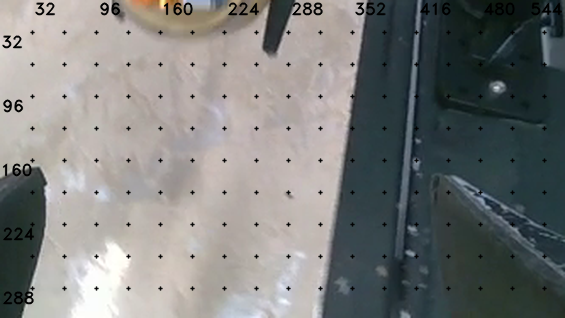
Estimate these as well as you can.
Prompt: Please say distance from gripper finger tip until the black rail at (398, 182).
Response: About 249 mm

